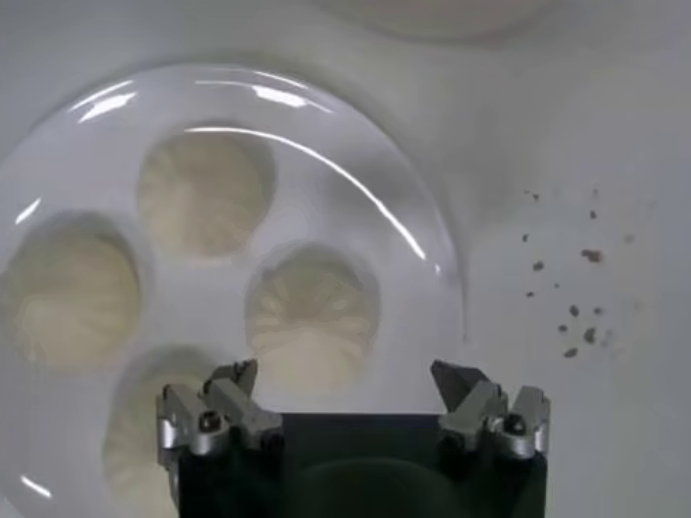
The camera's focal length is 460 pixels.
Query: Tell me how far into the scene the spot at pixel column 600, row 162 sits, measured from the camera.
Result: about 34.6 centimetres
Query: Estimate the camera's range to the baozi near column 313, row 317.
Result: about 31.0 centimetres
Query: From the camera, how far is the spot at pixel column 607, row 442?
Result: about 33.0 centimetres
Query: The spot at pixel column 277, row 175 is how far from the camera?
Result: about 31.1 centimetres
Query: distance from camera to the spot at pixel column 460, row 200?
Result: about 33.3 centimetres
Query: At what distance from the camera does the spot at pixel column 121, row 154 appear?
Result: about 29.7 centimetres
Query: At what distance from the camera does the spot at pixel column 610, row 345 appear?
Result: about 33.6 centimetres
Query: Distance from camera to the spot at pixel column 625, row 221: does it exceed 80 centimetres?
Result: no
